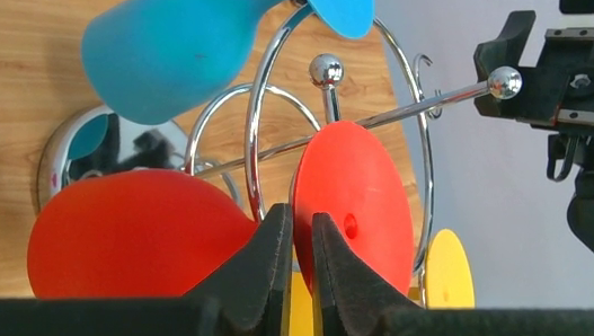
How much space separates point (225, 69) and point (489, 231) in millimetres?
710

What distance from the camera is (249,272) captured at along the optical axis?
0.093 meters

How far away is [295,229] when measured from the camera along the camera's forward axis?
5.56 inches

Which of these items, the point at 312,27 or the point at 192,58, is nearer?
the point at 192,58

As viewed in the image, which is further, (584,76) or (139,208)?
(584,76)

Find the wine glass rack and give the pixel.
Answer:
(65, 162)

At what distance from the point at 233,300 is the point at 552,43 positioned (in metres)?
0.411

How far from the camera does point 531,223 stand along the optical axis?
0.813m

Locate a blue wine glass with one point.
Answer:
[166, 45]

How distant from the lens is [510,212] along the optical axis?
0.829 metres

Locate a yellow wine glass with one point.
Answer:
[450,271]

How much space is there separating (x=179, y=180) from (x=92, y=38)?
0.436 feet

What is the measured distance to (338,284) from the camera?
3.42 inches

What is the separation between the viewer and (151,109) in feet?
0.996

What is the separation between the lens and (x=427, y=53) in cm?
87.3

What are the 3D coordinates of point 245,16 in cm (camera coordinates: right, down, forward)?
(-2.9, -8.4, 26.8)

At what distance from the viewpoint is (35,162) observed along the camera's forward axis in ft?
1.133

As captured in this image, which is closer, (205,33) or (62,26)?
(205,33)

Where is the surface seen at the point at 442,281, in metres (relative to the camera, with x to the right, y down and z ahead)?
(0.082, 0.064, 0.275)

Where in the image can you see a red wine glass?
(132, 231)
